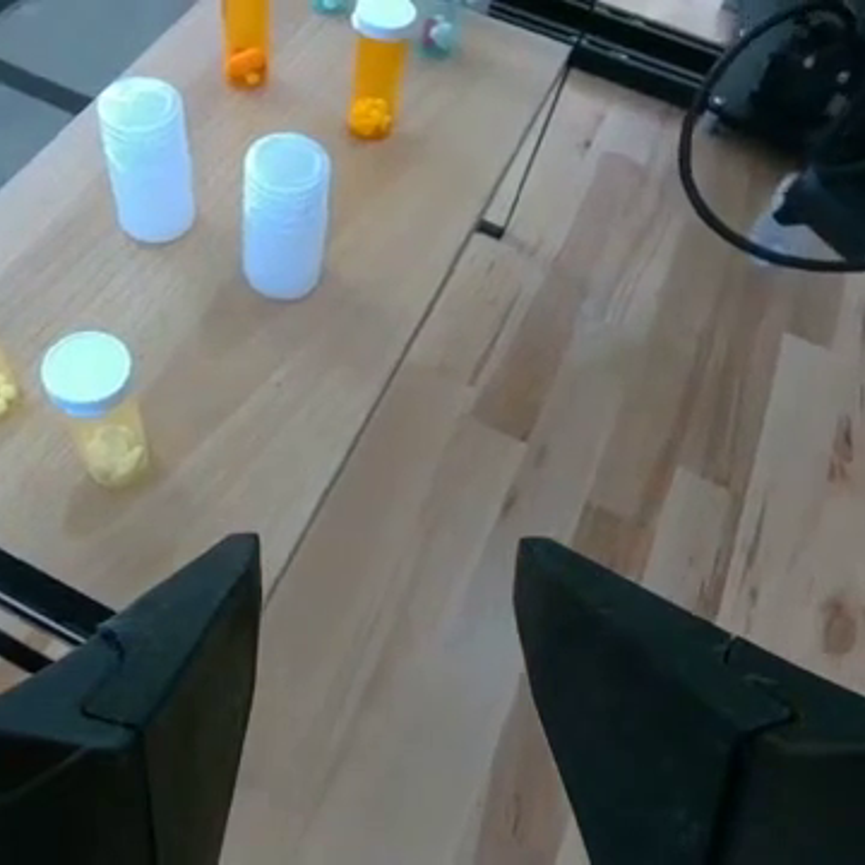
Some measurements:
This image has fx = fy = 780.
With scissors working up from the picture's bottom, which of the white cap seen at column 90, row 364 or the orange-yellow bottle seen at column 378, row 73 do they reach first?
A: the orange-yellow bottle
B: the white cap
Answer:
B
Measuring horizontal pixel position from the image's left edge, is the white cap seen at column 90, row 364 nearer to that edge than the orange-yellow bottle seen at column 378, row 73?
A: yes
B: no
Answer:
A
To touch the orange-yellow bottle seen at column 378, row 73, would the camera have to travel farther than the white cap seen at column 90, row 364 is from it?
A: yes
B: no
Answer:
A
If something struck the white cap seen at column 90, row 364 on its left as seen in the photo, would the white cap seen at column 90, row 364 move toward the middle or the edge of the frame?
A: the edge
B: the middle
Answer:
B
